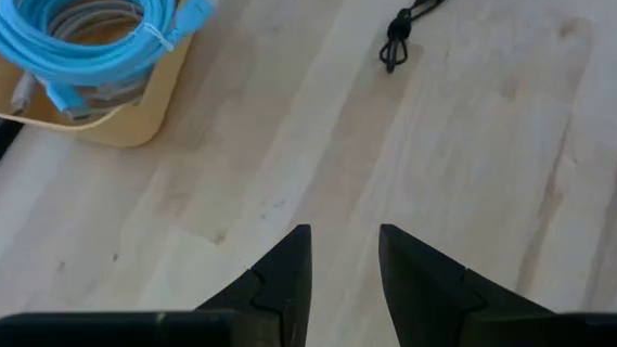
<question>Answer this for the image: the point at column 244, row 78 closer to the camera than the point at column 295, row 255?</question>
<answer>No.</answer>
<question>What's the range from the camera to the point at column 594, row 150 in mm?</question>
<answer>Roughly 296 mm.</answer>
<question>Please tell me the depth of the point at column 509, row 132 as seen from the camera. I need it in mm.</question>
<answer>That's 308 mm.</answer>
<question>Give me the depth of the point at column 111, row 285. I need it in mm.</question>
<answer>Around 309 mm.</answer>
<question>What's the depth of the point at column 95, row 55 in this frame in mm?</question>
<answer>It's roughly 283 mm from the lens.</answer>
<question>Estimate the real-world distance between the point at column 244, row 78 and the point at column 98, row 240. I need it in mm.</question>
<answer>That's roughly 205 mm.</answer>
